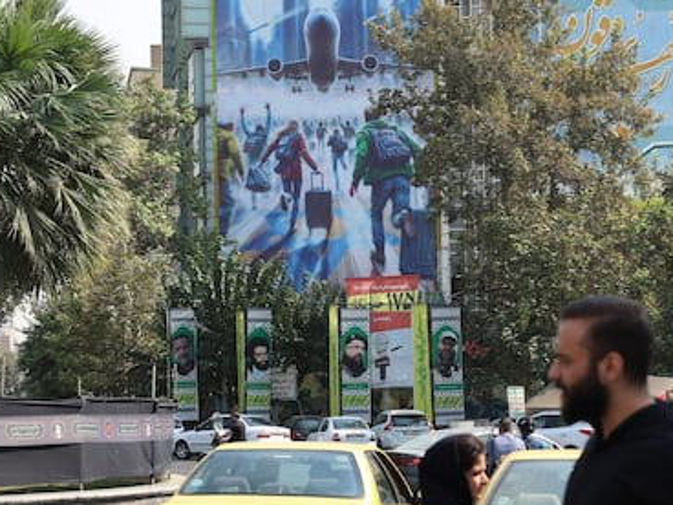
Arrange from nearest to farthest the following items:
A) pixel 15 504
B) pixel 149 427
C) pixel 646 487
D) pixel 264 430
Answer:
pixel 646 487
pixel 15 504
pixel 149 427
pixel 264 430

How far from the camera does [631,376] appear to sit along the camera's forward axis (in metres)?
4.37

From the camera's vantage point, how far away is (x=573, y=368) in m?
4.40

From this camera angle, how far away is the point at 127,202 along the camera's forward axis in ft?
95.4

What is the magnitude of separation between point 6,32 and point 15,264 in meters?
3.80

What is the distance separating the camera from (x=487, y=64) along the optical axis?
56.6 m

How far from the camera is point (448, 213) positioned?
5800cm

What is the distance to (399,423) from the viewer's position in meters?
50.0

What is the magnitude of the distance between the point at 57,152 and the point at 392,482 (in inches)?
611

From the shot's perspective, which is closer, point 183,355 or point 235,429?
point 235,429

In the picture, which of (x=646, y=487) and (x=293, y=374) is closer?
(x=646, y=487)

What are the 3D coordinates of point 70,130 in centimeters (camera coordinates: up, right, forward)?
(194, -424, 2784)

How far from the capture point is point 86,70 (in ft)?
93.7

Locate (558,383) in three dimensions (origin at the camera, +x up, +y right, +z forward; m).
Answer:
(-0.35, 0.59, 4.50)

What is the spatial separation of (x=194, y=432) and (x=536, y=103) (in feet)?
53.1

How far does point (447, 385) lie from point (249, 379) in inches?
402

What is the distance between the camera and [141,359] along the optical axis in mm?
78706

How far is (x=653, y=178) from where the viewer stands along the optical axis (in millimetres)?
57055

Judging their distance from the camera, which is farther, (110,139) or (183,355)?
(183,355)

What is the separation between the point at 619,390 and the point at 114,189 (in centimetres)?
2489

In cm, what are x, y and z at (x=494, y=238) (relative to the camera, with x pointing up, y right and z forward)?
(44, 506, 5485)

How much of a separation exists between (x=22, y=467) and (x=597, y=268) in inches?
1140

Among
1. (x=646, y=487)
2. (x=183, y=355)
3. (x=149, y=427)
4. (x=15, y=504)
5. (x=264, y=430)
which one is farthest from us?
(x=183, y=355)
